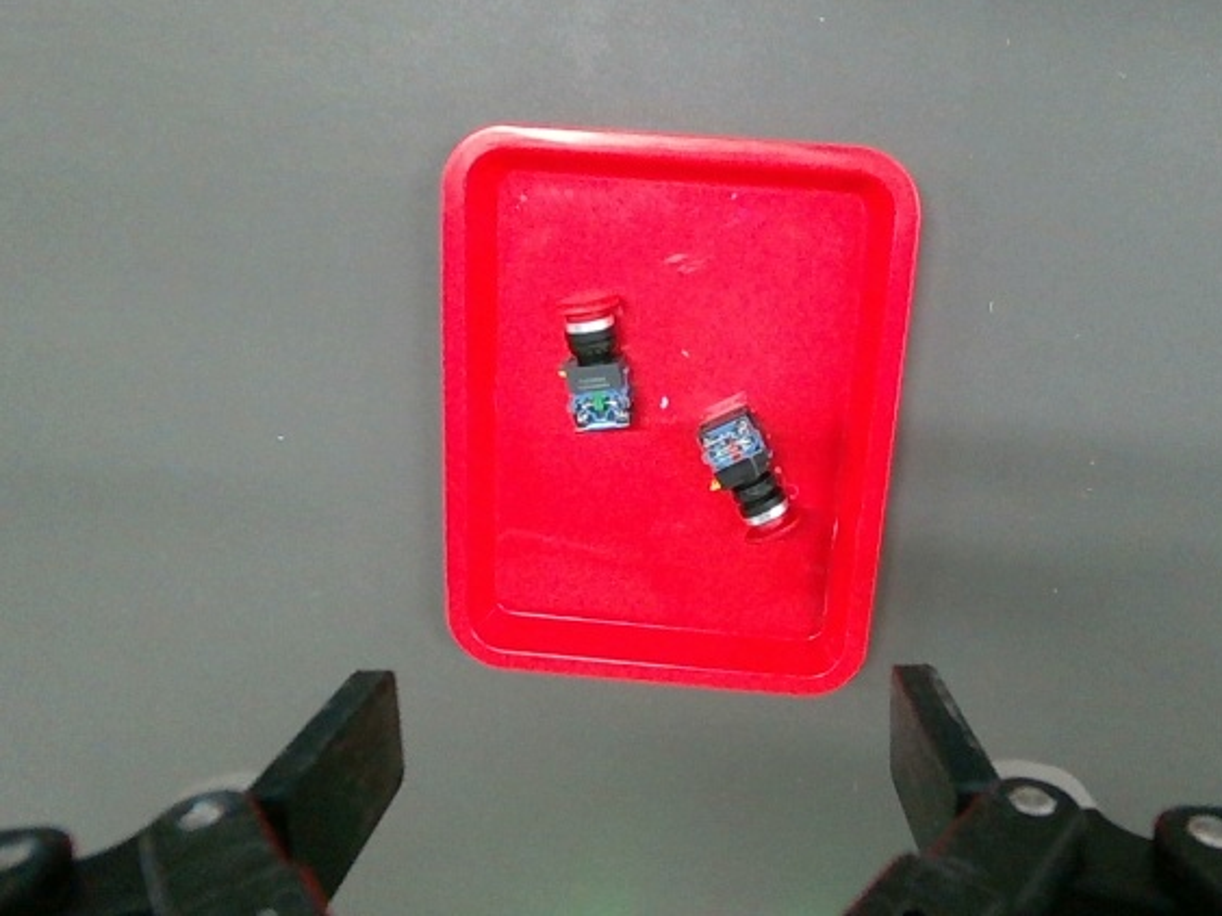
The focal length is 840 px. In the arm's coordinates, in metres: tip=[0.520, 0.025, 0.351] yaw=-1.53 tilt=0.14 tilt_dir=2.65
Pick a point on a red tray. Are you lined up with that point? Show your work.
Red tray: at (760, 259)
Spot straight below the gripper: (725, 386)
Error right in the picture ≈ 0.022 m
Error up in the picture ≈ 0.076 m
Picture right, in the arm's axes = (cos(yaw), sin(yaw)) = (cos(-1.53), sin(-1.53)) = (0.041, -0.999)
Picture up, in the arm's axes = (-sin(yaw), cos(yaw)) = (0.999, 0.041)
Move = error right × picture right + error up × picture up = 0.022 × (0.041, -0.999) + 0.076 × (0.999, 0.041) = (0.077, -0.019) m
Target = tip + move = (0.520, 0.025) + (0.077, -0.019) = (0.597, 0.006) m
Length of the move = √(0.077² + (-0.019)²) = 0.079 m
Lined up (within 0.02 m)? 0.079 ≥ 0.02, so no
